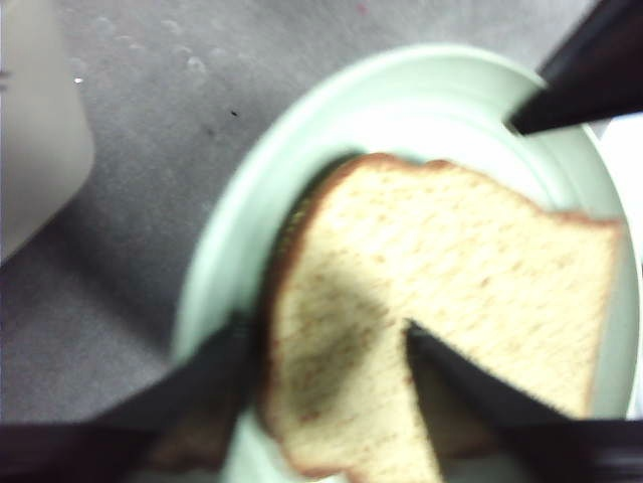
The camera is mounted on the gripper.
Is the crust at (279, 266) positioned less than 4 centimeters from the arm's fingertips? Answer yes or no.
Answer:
Yes.
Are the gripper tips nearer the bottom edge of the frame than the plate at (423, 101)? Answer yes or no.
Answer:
Yes.
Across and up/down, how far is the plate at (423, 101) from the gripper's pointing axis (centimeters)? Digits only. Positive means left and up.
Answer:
-3.4, 6.1
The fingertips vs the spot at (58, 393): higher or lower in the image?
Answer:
Higher.
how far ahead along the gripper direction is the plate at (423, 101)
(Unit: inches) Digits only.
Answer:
2.3
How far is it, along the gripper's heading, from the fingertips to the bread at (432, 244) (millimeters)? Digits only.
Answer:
26
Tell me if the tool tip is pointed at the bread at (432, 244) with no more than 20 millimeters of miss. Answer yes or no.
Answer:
No.
